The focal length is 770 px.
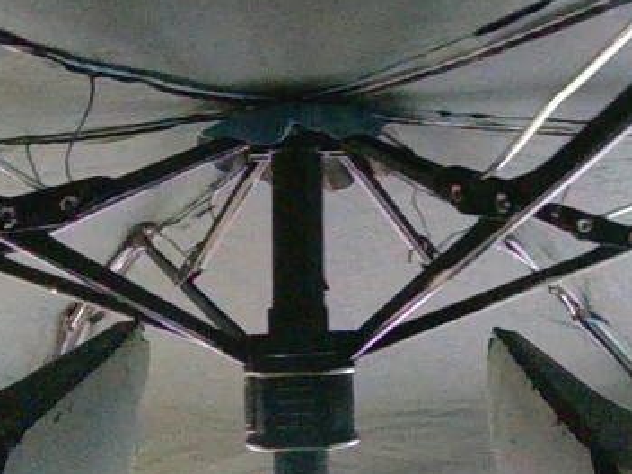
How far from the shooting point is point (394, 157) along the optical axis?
0.491ft

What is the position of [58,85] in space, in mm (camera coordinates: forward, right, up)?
(156, -51, 30)

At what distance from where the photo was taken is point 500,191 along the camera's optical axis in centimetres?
13.3

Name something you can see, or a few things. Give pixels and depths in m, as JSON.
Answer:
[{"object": "runner", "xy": [302, 404], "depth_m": 0.143}, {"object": "black shaft", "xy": [298, 248], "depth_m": 0.151}]

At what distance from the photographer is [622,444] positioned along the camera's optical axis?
3.52 inches

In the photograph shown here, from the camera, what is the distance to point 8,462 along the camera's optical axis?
88 mm

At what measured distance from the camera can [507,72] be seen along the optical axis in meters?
0.15

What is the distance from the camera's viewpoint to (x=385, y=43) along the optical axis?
140 millimetres

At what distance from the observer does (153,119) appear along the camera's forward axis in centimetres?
16.8

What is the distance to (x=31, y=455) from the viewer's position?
93mm
